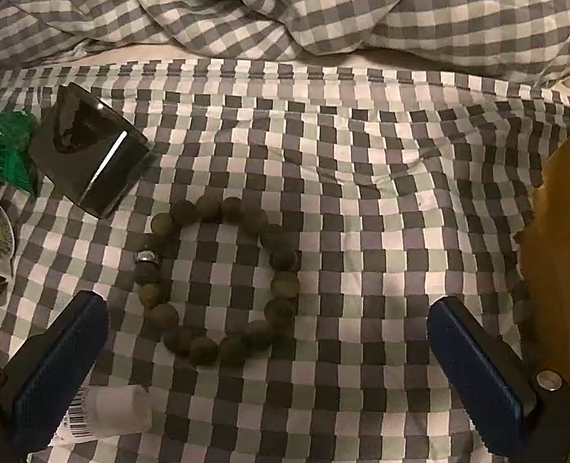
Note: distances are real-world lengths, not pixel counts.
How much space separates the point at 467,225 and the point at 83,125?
0.190 metres

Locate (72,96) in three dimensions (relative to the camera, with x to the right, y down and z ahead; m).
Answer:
(-0.104, -0.064, 0.159)

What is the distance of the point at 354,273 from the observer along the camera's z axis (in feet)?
0.531

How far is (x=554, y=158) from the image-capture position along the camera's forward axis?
0.360 ft

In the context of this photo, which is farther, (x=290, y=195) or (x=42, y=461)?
(x=290, y=195)

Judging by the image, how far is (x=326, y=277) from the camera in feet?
0.533

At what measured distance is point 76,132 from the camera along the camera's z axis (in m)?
0.161

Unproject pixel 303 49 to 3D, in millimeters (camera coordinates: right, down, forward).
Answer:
(13, -118, 231)

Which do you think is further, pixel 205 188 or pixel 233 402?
pixel 205 188

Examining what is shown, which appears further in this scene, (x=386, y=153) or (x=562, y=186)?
(x=386, y=153)

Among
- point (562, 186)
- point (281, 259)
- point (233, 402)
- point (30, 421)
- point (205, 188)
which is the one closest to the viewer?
point (30, 421)

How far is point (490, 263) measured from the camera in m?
0.164

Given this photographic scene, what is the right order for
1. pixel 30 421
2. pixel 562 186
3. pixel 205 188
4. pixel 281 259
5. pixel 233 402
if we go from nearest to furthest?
pixel 30 421 → pixel 562 186 → pixel 233 402 → pixel 281 259 → pixel 205 188

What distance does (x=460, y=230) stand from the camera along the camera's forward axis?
0.169 metres

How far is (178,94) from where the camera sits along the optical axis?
0.217 metres

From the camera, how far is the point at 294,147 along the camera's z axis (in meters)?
0.200

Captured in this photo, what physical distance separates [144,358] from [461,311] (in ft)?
0.396

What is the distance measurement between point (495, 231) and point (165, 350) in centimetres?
16.3

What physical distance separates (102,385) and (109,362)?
0.036 ft

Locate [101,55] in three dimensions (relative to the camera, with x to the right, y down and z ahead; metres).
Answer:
(-0.143, -0.133, 0.251)

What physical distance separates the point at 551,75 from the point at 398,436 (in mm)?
227

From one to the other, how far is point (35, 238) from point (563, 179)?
0.774 ft

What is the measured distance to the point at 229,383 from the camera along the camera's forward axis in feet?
0.463
